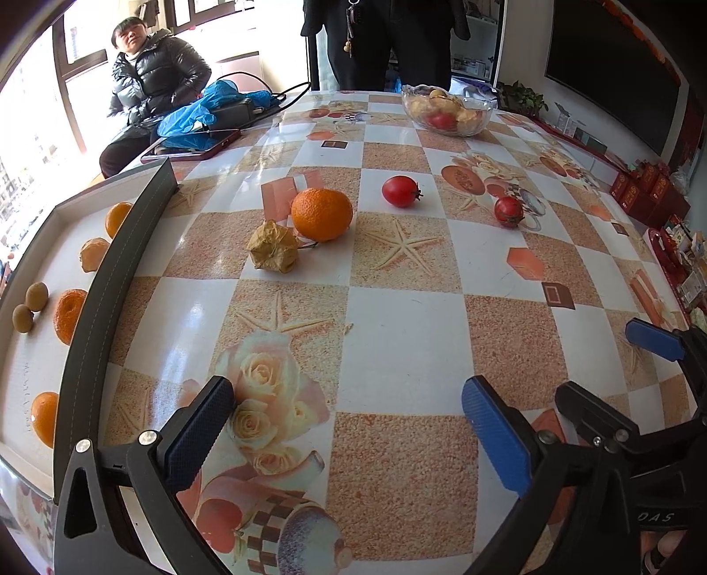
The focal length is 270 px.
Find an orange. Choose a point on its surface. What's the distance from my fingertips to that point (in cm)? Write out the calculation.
Where the fingertips would meet: pixel (346, 373), depth: about 13.1 cm
Orange: pixel (322, 214), depth: about 14.4 cm
Ahead = object depth - fingertip depth = 14.4 - 13.1 = 1.3 cm
Right of the fingertips: about -1.3 cm
Down from the fingertips: about -8.3 cm
Distance = sqrt(ahead^2 + right^2 + down^2) = sqrt(1.3^2 + (-1.3)^2 + (-8.3)^2) = 8.5 cm
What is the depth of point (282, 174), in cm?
21.6
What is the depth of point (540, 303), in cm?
13.9
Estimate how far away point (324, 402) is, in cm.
11.1
